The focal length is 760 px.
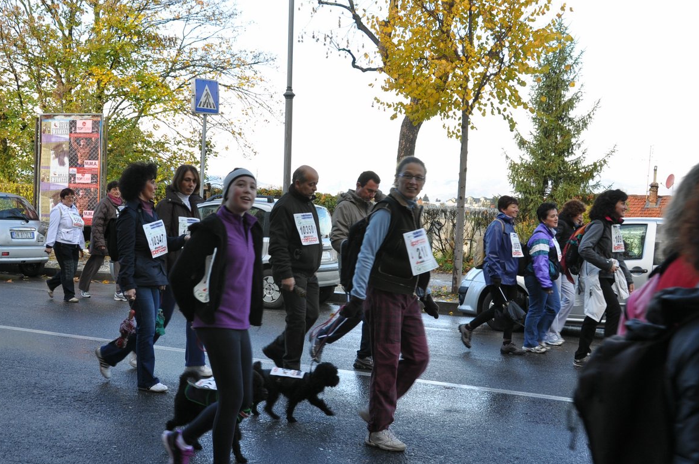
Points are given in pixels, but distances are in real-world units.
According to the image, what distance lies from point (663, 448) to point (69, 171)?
18.1m

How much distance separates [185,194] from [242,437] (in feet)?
8.41

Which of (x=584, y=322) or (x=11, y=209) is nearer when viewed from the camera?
(x=584, y=322)

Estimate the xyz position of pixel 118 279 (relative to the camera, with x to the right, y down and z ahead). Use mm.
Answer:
(-1947, 405, 6318)

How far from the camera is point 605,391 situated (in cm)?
182

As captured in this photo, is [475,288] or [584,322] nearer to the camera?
[584,322]

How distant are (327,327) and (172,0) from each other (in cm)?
1881

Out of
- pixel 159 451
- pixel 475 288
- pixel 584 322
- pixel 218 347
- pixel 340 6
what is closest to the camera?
pixel 218 347

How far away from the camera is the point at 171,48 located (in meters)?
23.2

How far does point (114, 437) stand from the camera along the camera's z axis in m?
5.02

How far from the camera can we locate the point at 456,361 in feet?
26.8

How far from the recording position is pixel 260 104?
79.5 ft

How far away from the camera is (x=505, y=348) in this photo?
869 cm

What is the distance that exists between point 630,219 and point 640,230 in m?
0.19

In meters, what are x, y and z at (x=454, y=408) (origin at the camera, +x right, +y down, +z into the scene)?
(0.84, 1.41, 6.21)

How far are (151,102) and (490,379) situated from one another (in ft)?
58.3

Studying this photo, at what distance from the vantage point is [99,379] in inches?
260

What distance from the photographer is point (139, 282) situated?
614 centimetres

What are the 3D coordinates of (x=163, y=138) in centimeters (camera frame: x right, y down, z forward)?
(-594, -298, 2394)

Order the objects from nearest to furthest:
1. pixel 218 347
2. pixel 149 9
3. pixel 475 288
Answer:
pixel 218 347
pixel 475 288
pixel 149 9

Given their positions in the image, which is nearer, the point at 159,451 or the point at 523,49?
the point at 159,451

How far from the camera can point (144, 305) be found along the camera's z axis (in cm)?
617

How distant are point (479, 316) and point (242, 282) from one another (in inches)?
209
